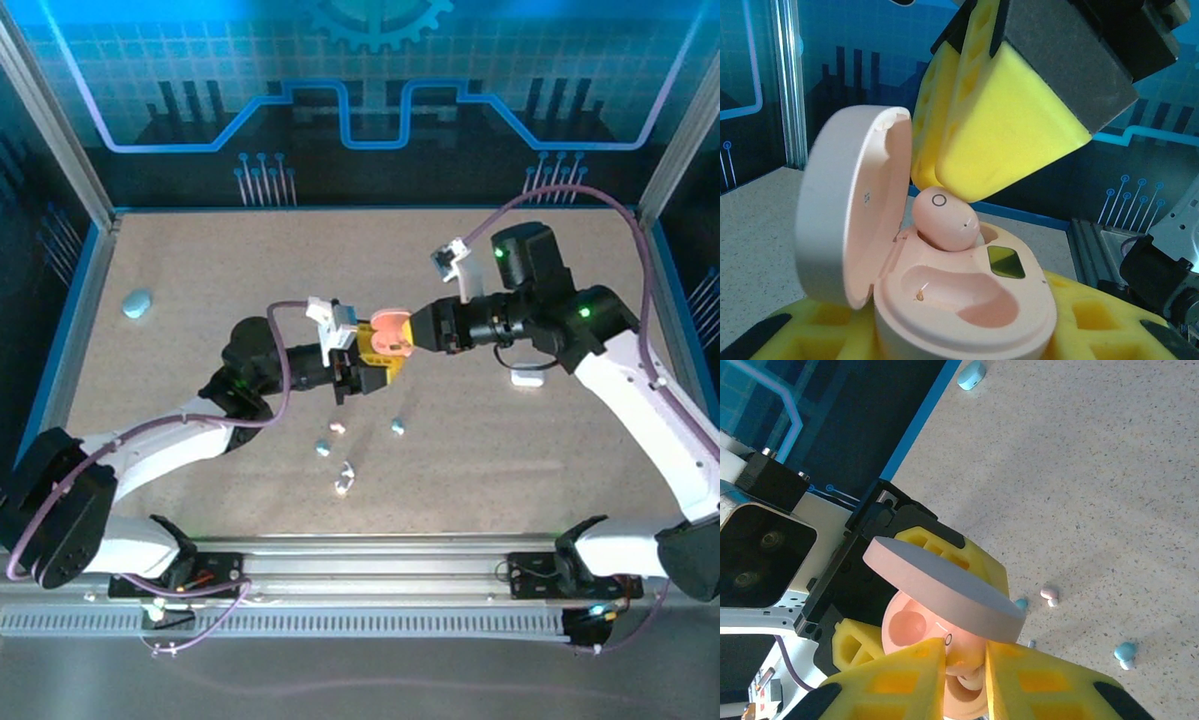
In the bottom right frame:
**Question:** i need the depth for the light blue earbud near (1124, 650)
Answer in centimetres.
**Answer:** 30 cm

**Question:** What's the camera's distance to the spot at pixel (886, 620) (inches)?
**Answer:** 5 in

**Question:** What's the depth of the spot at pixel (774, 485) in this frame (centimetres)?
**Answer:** 12 cm

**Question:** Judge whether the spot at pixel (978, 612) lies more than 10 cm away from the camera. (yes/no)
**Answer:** no

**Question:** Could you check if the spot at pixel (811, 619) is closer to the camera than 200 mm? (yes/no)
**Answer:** yes

